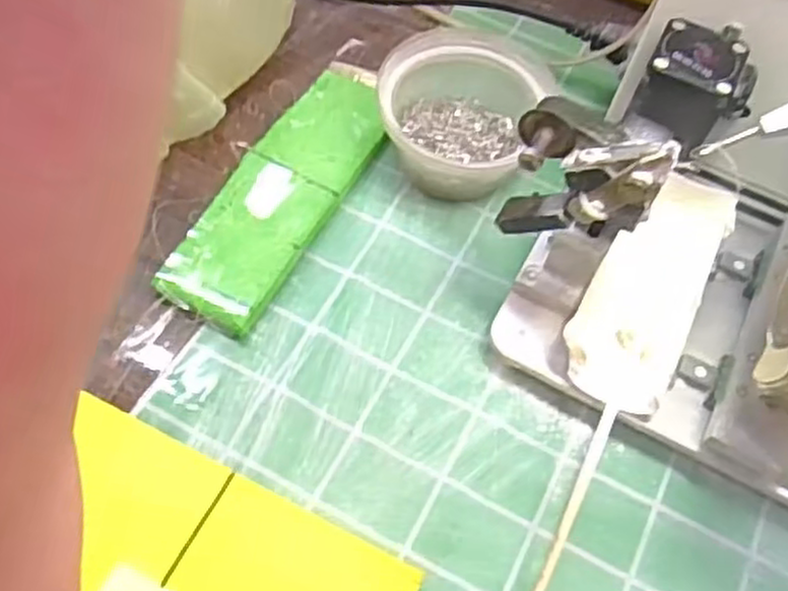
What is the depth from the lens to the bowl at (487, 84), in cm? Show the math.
Edges: (377, 90), (561, 90)
Real size across the view ≈ 10.8 cm
Size in pixels = 561 - 377 = 184 px
Focal length ≈ 780 px
Depth = focal length · real size / size in pixels = 780 · 10.8 / 184 = 45.8 cm
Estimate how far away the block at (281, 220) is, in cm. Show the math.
Edges: (365, 82), (195, 314)
Real size across the view ≈ 16.3 cm
Size in pixels = √((365 - 195)² + (314 - 82)²) = 288 px
Depth = focal length · real size / size in pixels = 780 · 16.3 / 288 = 44.1 cm
